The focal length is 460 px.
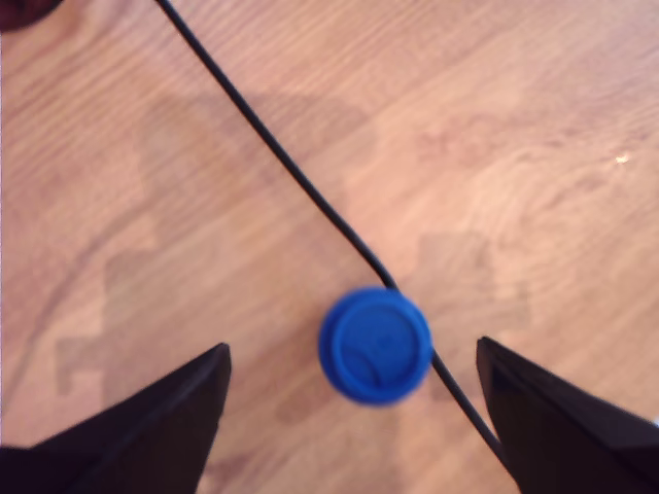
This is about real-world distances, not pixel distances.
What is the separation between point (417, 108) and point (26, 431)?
0.207 m

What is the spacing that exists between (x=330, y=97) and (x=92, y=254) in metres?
0.120

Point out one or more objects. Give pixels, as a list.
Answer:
- black cable (274, 147)

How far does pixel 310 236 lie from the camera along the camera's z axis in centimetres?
19.9

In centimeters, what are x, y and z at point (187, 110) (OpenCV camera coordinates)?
(-6.2, -5.8, 19.9)

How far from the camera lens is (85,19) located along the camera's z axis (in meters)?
0.198

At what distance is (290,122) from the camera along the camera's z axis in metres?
0.206

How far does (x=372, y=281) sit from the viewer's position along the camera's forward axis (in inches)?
7.90

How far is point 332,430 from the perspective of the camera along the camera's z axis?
0.620 feet

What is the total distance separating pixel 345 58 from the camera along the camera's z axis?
214mm

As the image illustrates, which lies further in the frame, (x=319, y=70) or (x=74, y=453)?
(x=319, y=70)

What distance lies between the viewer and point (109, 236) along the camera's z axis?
18.7 centimetres

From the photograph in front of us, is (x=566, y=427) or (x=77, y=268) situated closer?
(x=566, y=427)

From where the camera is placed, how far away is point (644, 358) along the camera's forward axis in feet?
0.701

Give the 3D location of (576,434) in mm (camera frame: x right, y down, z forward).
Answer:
(44, 34, 84)

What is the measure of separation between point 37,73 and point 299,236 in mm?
126

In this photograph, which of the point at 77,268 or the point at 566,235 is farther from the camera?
the point at 566,235

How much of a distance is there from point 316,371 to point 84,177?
12.2 cm
